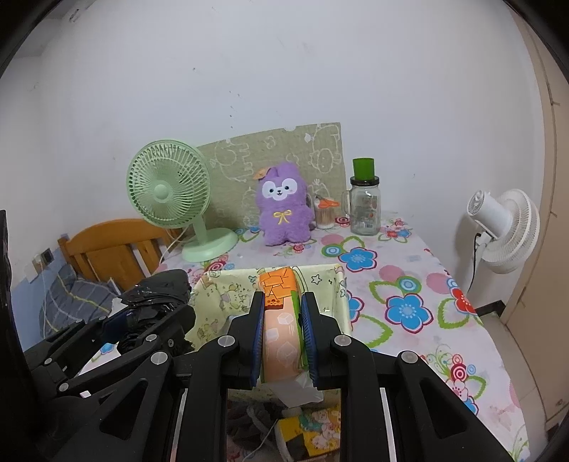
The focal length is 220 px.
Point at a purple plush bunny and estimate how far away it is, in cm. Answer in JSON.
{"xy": [285, 219], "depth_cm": 52.4}
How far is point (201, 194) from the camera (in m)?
0.451
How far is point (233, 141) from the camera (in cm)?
56.9
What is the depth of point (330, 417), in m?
0.158
